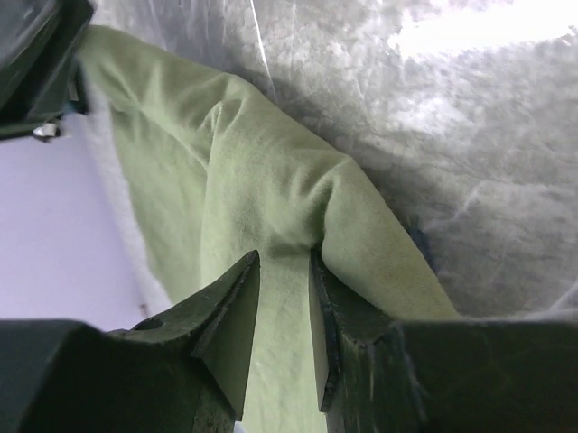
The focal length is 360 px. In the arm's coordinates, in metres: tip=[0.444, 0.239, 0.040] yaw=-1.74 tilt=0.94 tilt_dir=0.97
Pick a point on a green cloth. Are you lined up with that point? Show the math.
Green cloth: pixel (229, 179)
Spot straight below the gripper: (291, 255)
Error right in the picture ≈ -0.035 m
Error up in the picture ≈ 0.025 m
Picture right, in the arm's axes = (cos(yaw), sin(yaw)) = (cos(-1.74), sin(-1.74)) = (-0.168, -0.986)
Picture up, in the arm's axes = (-sin(yaw), cos(yaw)) = (0.986, -0.168)
Move = error right × picture right + error up × picture up = -0.035 × (-0.168, -0.986) + 0.025 × (0.986, -0.168) = (0.031, 0.030) m
Target = tip + move = (0.444, 0.239) + (0.031, 0.030) = (0.475, 0.269) m
Length of the move = √(0.031² + 0.030²) = 0.043 m
Lined up (within 0.02 m)? 0.043 ≥ 0.02, so no
